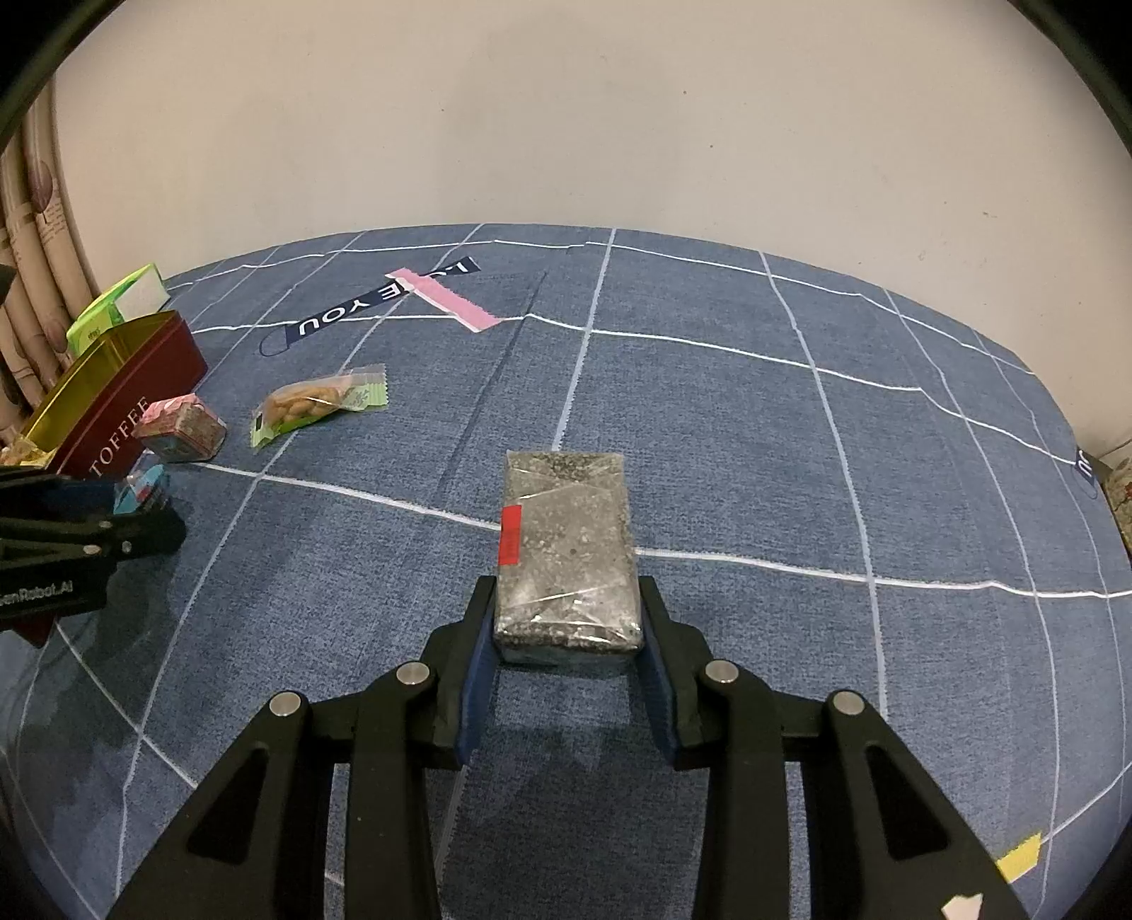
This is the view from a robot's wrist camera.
The grey packet measures 3.4cm across.
The estimated distance from the grey packet near (566, 537) to the blue cloth near (707, 424) is 9.6cm.
For the grey packet versus the blue cloth, the deeper object is the blue cloth.
